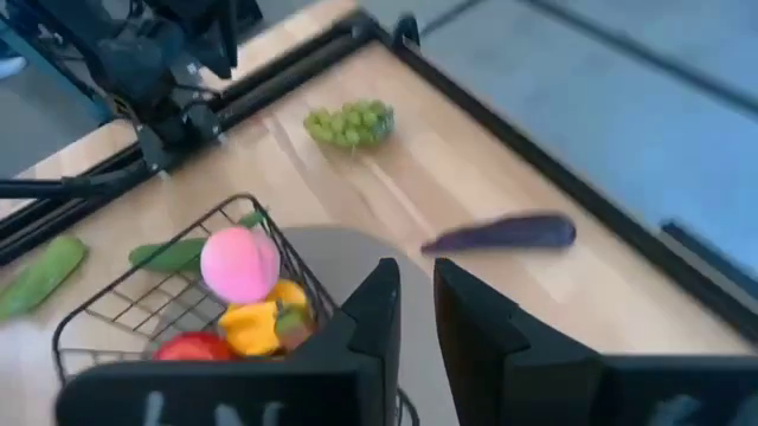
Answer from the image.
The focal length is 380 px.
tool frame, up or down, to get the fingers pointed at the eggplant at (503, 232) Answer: down
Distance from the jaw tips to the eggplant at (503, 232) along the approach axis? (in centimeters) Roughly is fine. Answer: 29 centimeters
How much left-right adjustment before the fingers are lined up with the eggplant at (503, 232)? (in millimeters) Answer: 127 millimeters right
